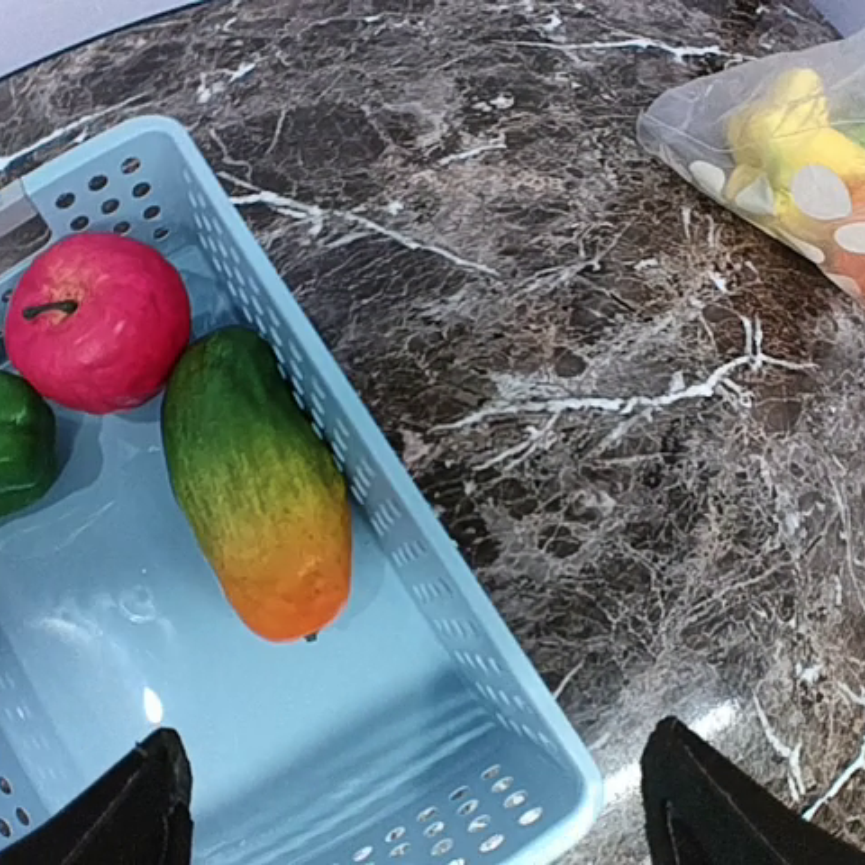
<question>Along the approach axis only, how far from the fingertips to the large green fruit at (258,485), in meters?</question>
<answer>0.115 meters from the fingertips.</answer>
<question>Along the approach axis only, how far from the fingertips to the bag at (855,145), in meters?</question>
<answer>0.181 meters from the fingertips.</answer>
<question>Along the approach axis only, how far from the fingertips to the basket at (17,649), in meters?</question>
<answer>0.101 meters from the fingertips.</answer>
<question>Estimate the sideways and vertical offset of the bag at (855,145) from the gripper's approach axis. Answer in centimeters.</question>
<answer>Move the gripper 20.1 centimeters to the right and 12.3 centimeters up.</answer>
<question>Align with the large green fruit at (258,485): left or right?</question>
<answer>Left, as far as I can tell.</answer>
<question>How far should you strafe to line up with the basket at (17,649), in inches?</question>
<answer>Something like 6.8 inches to the left.</answer>
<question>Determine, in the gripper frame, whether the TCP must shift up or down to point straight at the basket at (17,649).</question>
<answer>Go down.</answer>
